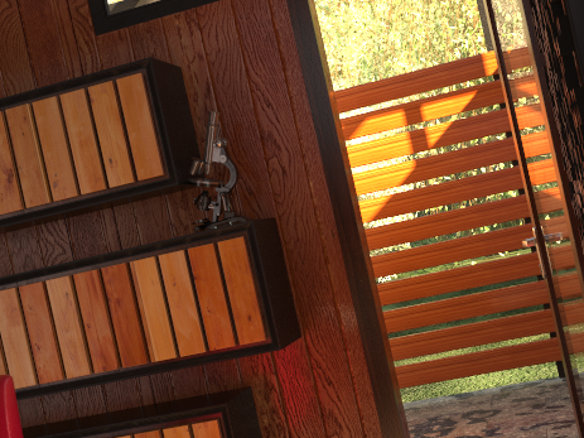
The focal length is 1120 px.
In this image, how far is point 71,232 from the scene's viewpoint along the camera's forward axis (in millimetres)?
3715

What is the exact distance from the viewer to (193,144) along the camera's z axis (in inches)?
140

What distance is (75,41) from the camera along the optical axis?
12.1 ft

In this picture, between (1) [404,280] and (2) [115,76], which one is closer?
(2) [115,76]

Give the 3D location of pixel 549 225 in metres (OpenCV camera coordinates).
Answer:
(0.86, 0.02, 3.83)

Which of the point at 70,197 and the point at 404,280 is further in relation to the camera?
the point at 404,280

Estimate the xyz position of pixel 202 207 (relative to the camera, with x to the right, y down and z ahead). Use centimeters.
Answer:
(-27, -3, 340)

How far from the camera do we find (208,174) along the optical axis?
3.41 meters

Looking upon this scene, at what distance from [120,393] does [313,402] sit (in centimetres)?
65

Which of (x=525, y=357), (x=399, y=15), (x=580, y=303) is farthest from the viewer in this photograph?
(x=399, y=15)

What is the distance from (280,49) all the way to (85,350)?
3.68ft

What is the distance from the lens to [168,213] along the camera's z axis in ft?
12.0

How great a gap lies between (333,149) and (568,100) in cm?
185

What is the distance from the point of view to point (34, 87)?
3727mm

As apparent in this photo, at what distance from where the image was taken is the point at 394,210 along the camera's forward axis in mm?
6743

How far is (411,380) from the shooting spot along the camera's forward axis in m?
6.75

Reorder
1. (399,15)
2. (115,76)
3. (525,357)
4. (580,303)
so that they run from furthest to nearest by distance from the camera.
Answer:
(399,15) → (525,357) → (580,303) → (115,76)

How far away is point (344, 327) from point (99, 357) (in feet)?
2.54

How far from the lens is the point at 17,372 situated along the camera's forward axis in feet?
11.2

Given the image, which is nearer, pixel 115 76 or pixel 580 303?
pixel 115 76

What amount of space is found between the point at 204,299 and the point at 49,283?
1.64ft

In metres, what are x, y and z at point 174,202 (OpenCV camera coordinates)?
(-0.38, -0.05, 3.64)

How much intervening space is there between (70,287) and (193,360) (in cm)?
44
